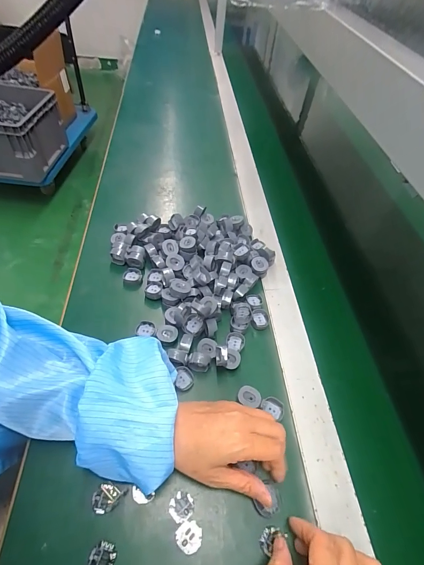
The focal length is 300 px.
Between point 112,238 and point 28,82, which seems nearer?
point 112,238

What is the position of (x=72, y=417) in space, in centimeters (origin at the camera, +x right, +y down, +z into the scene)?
(-13.7, 13.3, 29.7)

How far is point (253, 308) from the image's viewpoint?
0.444m

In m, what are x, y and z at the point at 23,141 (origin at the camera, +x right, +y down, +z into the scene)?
(-0.824, -0.618, 1.322)

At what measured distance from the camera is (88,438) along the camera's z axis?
272 mm

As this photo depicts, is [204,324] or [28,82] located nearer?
[204,324]

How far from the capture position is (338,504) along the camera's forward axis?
314 mm

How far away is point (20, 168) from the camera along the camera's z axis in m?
1.413

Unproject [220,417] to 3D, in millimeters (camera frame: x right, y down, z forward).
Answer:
(9, 136, 303)

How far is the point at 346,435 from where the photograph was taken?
0.582 meters

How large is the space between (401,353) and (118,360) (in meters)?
0.658

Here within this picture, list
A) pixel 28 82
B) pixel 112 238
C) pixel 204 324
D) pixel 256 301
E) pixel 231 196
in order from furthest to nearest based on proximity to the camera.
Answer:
pixel 28 82
pixel 231 196
pixel 112 238
pixel 256 301
pixel 204 324

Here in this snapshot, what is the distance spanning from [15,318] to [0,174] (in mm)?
1463

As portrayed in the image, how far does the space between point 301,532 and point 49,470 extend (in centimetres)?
25.0

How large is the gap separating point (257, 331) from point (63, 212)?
1.514m

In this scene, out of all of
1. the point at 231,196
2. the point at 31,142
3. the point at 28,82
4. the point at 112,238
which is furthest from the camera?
the point at 28,82

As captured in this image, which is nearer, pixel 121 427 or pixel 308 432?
pixel 121 427

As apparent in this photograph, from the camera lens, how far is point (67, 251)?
146.7 centimetres

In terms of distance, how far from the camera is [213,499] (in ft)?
1.012

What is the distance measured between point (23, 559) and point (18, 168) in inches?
61.79

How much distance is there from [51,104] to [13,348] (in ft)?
5.410

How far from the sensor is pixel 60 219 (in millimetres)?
1589

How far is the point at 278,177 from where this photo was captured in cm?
100.2
